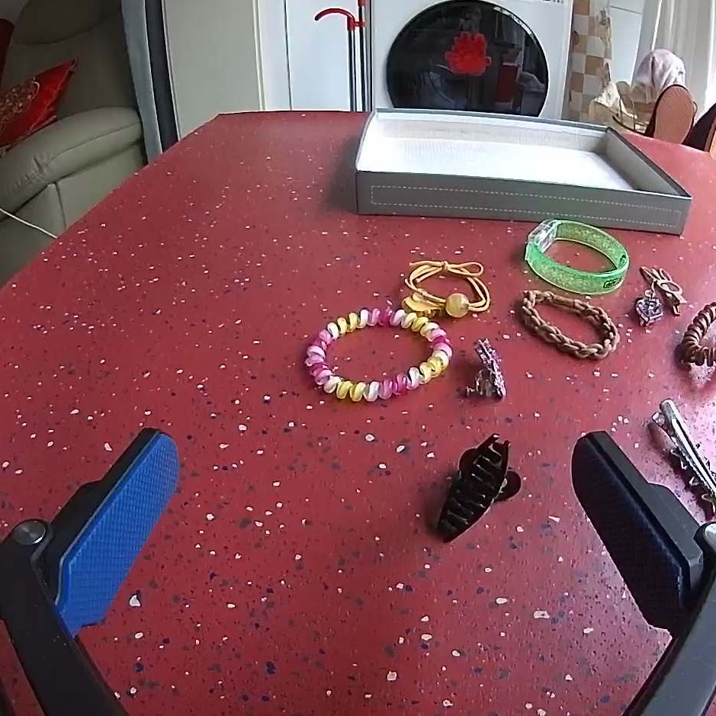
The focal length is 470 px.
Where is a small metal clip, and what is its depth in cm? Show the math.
Pixel: (488, 383)
Opposite edges: (485, 396), (491, 345)
Size in pixels = √((491 - 485)² + (396 - 345)²) = 51 px
Actual size ≈ 2.4 cm
Distance from the camera = focal length · actual size / size in pixels = 470 · 2.4 / 51 = 22.1 cm
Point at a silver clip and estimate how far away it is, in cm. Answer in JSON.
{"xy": [708, 486], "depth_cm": 15.5}
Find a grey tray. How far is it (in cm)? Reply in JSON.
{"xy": [441, 155], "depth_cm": 47.4}
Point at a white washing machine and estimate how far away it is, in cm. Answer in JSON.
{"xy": [467, 28], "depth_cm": 119.3}
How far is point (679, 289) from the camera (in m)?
0.272
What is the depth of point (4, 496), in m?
0.157
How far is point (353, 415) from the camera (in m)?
0.207
